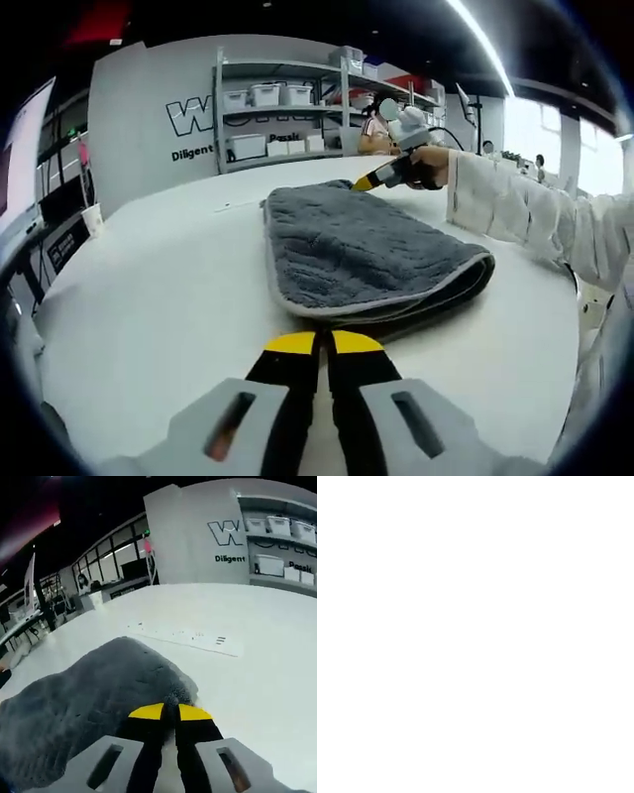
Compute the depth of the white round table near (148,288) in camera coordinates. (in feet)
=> 0.6 ft
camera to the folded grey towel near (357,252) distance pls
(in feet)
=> 0.5 ft
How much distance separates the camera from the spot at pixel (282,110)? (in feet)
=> 6.6 ft
